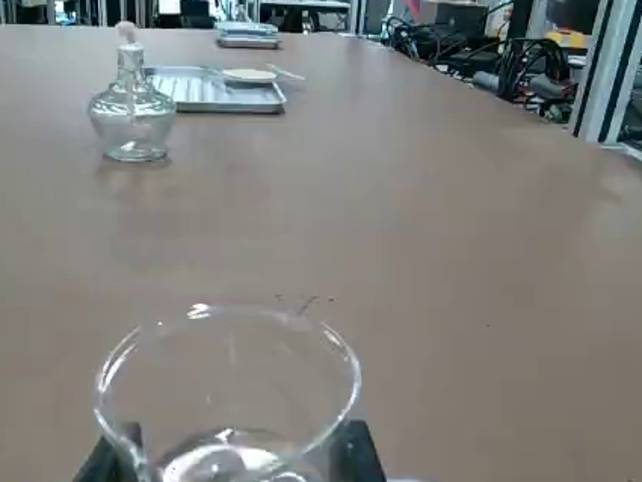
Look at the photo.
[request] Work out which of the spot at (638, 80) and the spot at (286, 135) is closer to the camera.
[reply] spot at (286, 135)
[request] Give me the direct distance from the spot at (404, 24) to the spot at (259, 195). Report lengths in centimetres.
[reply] 119.7
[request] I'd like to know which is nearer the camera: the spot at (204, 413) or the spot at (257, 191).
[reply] spot at (204, 413)
